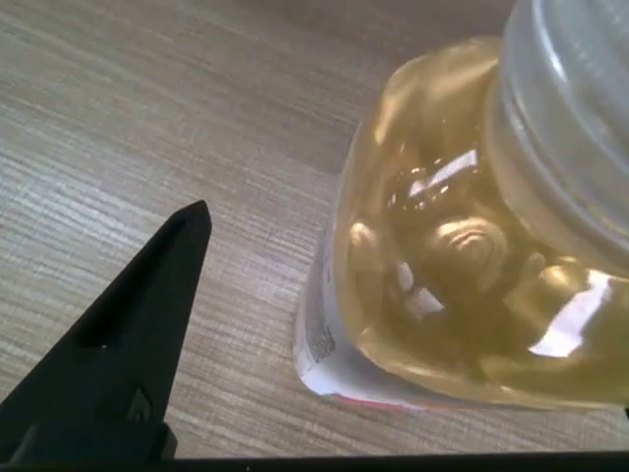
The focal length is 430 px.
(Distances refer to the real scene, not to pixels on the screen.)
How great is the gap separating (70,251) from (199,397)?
3.28 inches

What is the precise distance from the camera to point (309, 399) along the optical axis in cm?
17.8

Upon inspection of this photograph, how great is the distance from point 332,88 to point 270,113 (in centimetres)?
3.8

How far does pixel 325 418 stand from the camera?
177 mm

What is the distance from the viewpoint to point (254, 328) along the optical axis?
0.607ft

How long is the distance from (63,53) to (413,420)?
0.243 m

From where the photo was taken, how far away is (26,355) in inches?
6.79

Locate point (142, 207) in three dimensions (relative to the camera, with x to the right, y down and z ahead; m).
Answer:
(-0.077, -0.013, 0.198)

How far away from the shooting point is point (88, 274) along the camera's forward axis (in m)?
0.185

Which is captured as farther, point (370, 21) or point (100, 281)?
point (370, 21)

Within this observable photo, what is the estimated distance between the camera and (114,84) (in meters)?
0.218

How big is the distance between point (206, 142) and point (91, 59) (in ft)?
0.242

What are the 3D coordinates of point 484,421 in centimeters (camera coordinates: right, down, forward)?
(7.5, 8.2, 18.4)

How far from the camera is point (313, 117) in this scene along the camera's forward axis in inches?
8.88

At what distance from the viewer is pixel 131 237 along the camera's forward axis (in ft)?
0.631

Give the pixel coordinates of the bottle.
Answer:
(515, 262)

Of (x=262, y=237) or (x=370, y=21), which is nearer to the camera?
(x=262, y=237)
